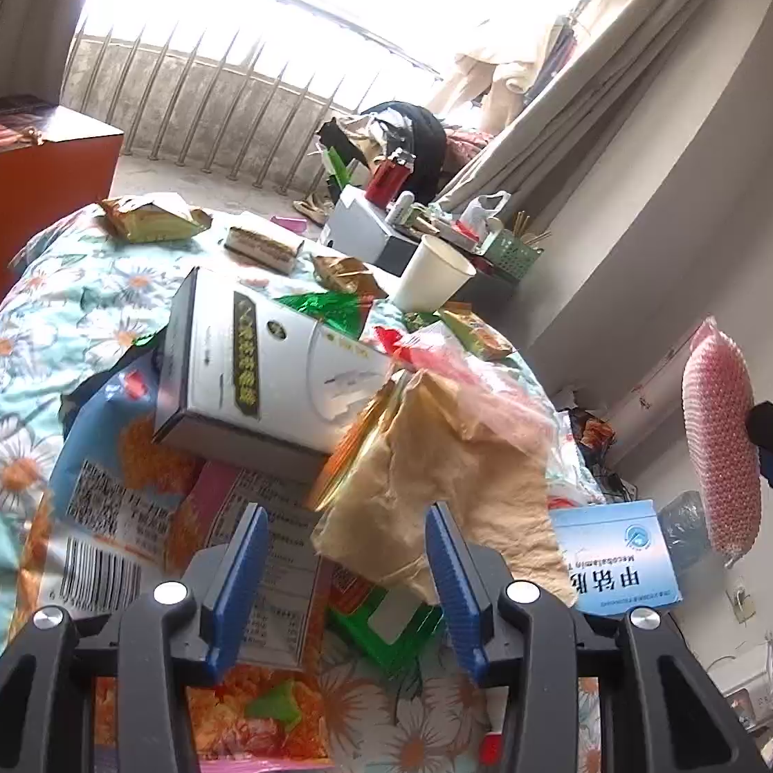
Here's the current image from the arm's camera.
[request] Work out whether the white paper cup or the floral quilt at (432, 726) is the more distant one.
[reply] white paper cup
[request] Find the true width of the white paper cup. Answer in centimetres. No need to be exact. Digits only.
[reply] 6
